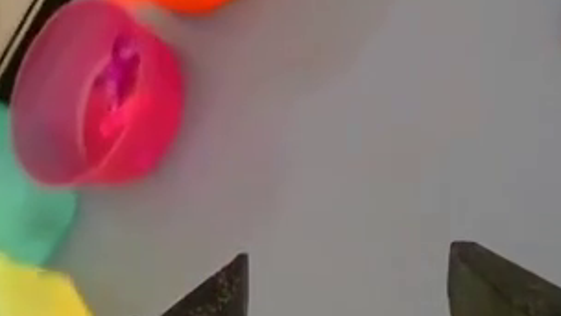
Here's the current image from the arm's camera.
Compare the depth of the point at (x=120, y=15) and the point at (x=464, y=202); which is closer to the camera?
The point at (x=464, y=202).
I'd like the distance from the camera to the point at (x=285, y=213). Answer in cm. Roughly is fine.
30 centimeters.
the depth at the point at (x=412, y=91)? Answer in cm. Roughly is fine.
28 centimeters.
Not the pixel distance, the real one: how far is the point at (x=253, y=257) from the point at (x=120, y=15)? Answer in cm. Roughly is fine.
17 centimeters.
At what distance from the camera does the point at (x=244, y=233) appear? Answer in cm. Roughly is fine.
31 centimeters.
